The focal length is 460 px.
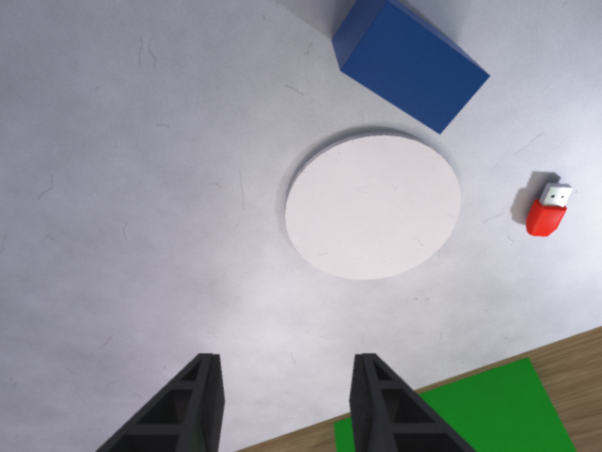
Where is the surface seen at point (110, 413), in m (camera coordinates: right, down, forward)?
(-0.152, 0.150, 0.366)

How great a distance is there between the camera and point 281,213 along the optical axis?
254mm

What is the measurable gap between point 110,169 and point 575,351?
191.0 centimetres

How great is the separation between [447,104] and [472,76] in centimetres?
1.3

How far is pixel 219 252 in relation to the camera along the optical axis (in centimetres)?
26.9

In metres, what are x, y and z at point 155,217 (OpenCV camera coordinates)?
(-0.080, -0.004, 0.253)

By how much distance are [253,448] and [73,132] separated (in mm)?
2117

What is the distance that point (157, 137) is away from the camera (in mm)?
224

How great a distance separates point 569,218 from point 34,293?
0.32m

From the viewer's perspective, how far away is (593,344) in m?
1.68

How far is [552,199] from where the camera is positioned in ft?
0.80

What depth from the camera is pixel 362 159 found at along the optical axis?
230mm

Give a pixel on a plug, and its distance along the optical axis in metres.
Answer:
(547, 210), 0.244 metres

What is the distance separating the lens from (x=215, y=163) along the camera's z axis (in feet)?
0.77

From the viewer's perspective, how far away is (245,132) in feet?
0.73

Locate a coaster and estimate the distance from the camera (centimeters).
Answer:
[372, 205], 24.7 centimeters

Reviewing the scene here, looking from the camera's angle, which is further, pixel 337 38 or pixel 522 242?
pixel 522 242

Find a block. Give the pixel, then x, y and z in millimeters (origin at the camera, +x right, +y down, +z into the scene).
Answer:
[406,61], at (38, -59, 165)

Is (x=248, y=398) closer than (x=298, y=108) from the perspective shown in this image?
No

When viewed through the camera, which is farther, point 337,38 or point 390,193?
point 390,193
